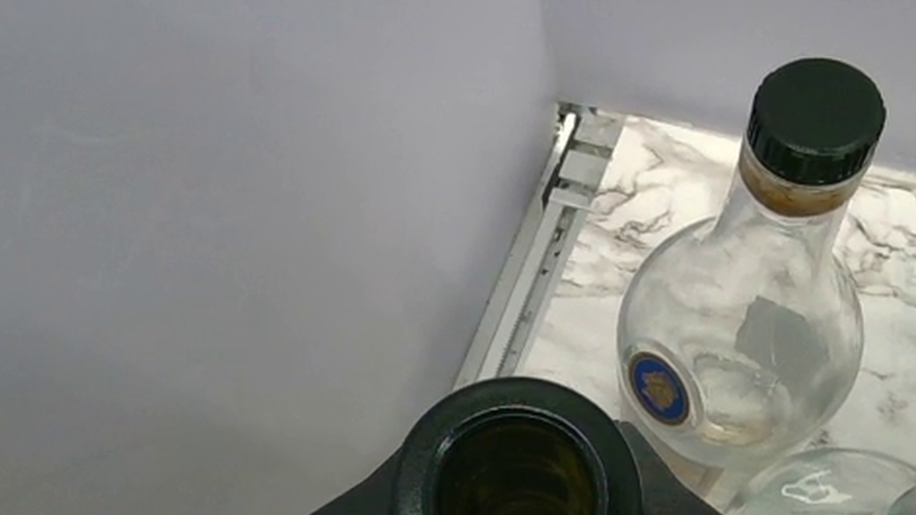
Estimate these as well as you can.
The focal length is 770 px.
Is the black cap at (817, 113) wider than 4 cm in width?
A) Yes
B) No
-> B
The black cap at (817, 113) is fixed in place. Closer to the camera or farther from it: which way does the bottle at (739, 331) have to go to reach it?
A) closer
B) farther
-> A
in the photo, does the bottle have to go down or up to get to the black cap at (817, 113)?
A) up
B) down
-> A
